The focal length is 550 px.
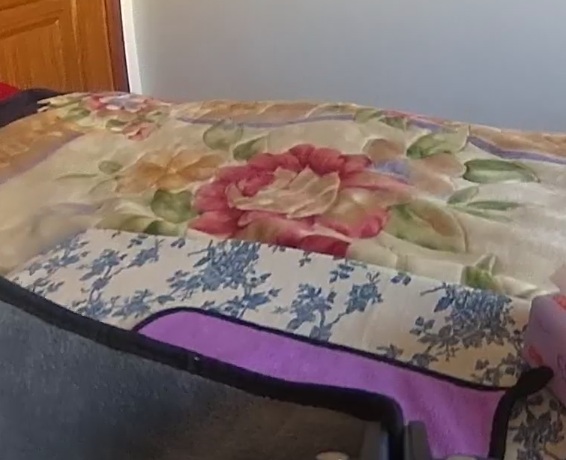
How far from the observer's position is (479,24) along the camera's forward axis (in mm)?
1409

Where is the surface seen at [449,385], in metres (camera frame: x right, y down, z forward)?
(0.108, 0.101, 0.341)

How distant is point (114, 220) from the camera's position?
2.077ft

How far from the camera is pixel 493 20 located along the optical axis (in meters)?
1.386

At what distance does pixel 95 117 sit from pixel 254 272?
0.627 m

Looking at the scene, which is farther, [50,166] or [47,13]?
[47,13]

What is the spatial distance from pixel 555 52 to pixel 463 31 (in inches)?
10.42

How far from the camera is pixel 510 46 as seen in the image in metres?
1.392

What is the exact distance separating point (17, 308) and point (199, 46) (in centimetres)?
180.2

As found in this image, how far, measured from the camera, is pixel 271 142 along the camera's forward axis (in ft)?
2.731

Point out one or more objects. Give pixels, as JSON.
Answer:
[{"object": "grey underside", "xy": [94, 412]}]

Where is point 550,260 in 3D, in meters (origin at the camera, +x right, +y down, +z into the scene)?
(0.259, 0.026, 0.496)

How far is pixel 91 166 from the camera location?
82.3 centimetres

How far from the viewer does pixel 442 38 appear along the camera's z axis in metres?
1.482

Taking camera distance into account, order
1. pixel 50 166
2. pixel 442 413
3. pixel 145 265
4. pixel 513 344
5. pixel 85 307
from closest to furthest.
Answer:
pixel 442 413
pixel 513 344
pixel 85 307
pixel 145 265
pixel 50 166

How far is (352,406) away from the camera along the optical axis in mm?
147

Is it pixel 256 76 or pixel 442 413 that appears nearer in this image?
pixel 442 413

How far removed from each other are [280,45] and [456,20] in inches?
22.62
